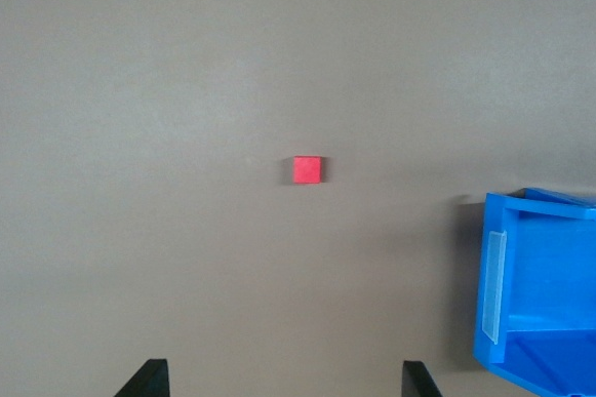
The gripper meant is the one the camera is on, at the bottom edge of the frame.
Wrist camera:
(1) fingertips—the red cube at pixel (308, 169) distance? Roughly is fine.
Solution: 40 centimetres
